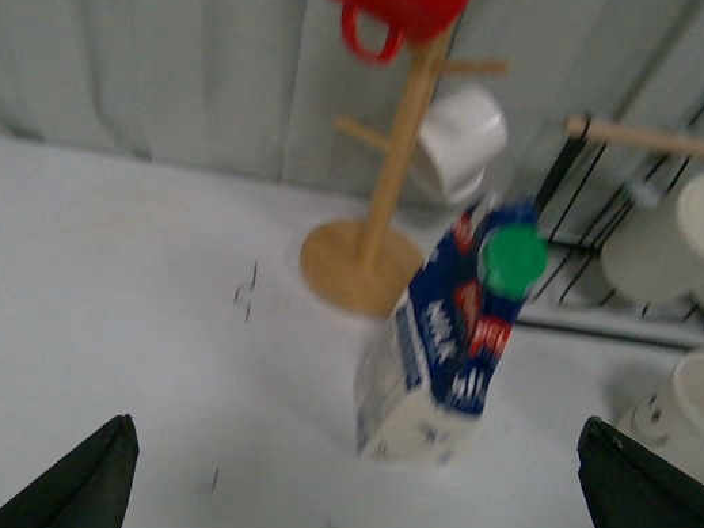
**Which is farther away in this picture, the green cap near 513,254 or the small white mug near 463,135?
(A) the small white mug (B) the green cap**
(A)

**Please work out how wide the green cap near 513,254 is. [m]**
0.028 m

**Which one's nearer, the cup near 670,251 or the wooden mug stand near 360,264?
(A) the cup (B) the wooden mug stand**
(A)

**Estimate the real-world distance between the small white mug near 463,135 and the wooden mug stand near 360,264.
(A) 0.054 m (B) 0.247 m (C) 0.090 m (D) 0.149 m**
(D)

